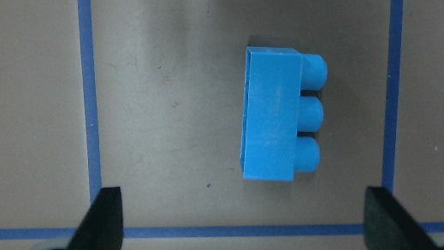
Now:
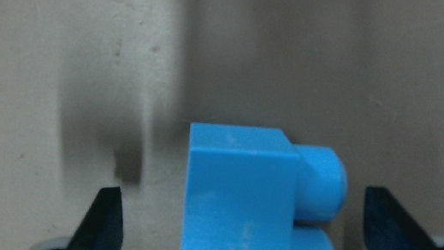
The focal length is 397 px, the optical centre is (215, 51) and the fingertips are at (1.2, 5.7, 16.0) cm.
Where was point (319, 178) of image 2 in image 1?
[313, 68]
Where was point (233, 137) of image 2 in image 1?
[269, 49]
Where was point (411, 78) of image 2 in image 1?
[361, 18]
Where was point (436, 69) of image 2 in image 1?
[375, 13]
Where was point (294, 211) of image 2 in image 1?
[301, 84]
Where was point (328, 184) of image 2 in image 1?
[318, 71]
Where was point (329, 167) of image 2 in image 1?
[319, 63]
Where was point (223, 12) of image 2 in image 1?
out of view
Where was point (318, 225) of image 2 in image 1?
[313, 95]
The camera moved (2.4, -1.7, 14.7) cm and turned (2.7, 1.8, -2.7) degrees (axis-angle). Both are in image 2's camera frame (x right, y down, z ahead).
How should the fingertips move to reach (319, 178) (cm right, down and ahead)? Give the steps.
Same point in image 1: (313, 68)
Lens distortion: small
Without the rotation = (313, 68) rotated by (-2.7, -1.8, 2.7) degrees = (299, 91)
Shift in y = 91 - 178 = -87 px
Pixels from centre = 91 - 51 = 40 px
Depth = (focal length × move down - pixels from centre × move ahead) / shift = (397 × (-1.7) - 40 × 14.7) / (-87) = (-674.9 - 588) / (-87) = -1262.9 / (-87) = 14.5 cm
Right of the camera = (x - centre x) × depth / focal length = (319 - 215) × 14.5 / 397 = 3.8 cm
Down from the camera = (y - centre y) × depth / focal length = (178 - 51) × 14.5 / 397 = 4.6 cm
Offset = (right, down, depth) - fingertips = (3.8, 4.6, 14.5) - (1.2, 5.7, 16.0) = (2.6, -1.1, -1.5) cm
Between the fingers? maybe
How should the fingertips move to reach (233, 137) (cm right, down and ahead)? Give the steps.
Same point in image 1: (269, 49)
Lens distortion: small
Without the rotation = (269, 49) rotated by (-2.7, -1.8, 2.7) degrees = (256, 70)
Shift in y = 70 - 137 = -67 px
Pixels from centre = 70 - 51 = 19 px
Depth = (focal length × move down - pixels from centre × move ahead) / shift = (397 × (-1.7) - 19 × 14.7) / (-67) = (-674.9 - 279.3) / (-67) = -954.2 / (-67) = 14.2 cm
Right of the camera = (x - centre x) × depth / focal length = (233 - 215) × 14.2 / 397 = 0.6 cm
Down from the camera = (y - centre y) × depth / focal length = (137 - 51) × 14.2 / 397 = 3.1 cm
Offset = (right, down, depth) - fingertips = (0.6, 3.1, 14.2) - (1.2, 5.7, 16.0) = (-0.6, -2.6, -1.8) cm
Between the fingers? no
